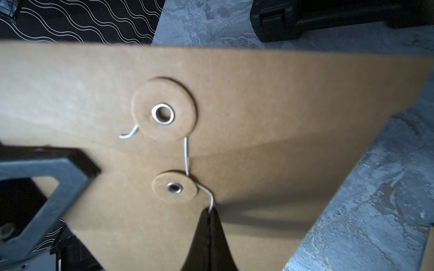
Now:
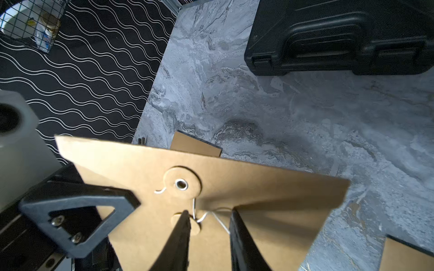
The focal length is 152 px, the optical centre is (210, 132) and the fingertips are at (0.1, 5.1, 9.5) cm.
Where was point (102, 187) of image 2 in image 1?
[32, 147]
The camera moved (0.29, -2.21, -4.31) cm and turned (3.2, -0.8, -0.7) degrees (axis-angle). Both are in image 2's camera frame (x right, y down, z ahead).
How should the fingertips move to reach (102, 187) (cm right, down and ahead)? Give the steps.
In image 1: (32, 147)
Lens distortion: small
With the camera's turn undone = (32, 147) rotated by (-3.2, 0.8, 0.7) degrees = (36, 153)
Shift in x = 36 − 102 = -66 px
Pixels from centre = 36 − 210 = -174 px
Depth = (focal length × move right − pixels from centre × move ahead) ÷ shift = (152 × 0.29 − (-174) × (-4.31)) ÷ (-66) = (44.08 − 749.94) ÷ (-66) = -705.86 ÷ (-66) = 10.7 cm
Right of the camera ≈ -7.6 cm
Down from the camera ≈ 3.6 cm
Offset = (right, down, depth) − fingertips = (-7.6, 3.6, 10.7) − (0.1, 5.1, 9.5) = (-7.7, -1.5, 1.2) cm
Would closing now pinch that exact spot? no
